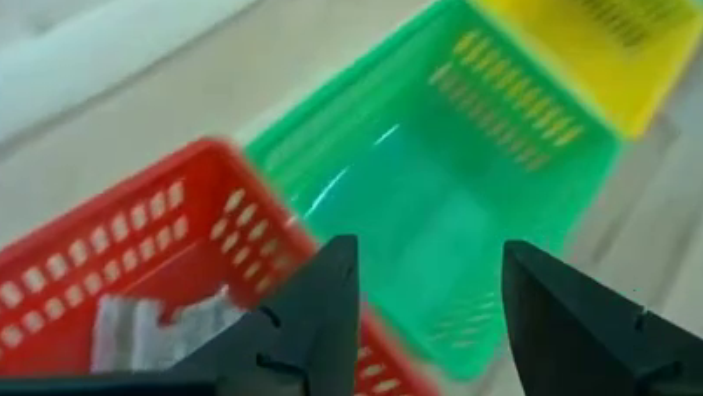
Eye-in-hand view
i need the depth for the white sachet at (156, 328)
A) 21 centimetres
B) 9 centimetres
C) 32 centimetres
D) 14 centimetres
A)
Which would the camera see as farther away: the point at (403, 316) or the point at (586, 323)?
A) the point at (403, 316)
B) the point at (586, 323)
A)
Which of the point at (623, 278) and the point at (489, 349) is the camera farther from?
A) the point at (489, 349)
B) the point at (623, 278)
B)
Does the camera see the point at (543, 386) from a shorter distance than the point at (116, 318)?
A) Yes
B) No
A)
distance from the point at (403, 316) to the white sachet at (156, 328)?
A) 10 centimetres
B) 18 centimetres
A)
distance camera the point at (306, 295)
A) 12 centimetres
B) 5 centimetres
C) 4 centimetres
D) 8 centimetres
D)
